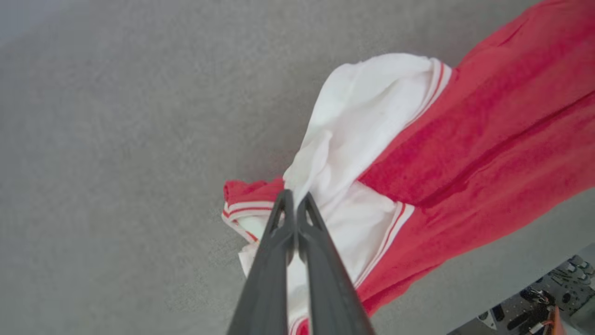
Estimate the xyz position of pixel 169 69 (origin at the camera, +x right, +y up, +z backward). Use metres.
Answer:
(-0.123, 0.086, -0.216)

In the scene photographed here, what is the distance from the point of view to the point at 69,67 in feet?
0.728

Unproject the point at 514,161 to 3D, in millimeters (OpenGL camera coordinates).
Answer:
(193, -3, -195)

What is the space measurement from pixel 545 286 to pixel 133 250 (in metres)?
0.438

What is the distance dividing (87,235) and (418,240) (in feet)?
1.035

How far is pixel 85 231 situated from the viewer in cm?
21.6

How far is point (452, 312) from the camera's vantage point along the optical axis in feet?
0.750

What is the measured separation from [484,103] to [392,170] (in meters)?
0.098

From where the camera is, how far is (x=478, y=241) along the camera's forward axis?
0.201 metres

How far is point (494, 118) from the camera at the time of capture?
0.635ft

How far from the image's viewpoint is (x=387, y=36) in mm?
211

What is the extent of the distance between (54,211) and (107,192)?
6.6 centimetres

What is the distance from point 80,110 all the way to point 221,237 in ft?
0.630

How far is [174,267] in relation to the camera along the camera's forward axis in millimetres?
213

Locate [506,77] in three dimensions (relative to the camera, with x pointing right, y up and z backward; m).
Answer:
(0.181, 0.070, -0.189)

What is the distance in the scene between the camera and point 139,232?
214mm

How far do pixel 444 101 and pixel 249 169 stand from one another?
0.177 meters

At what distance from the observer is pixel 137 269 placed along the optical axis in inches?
8.39
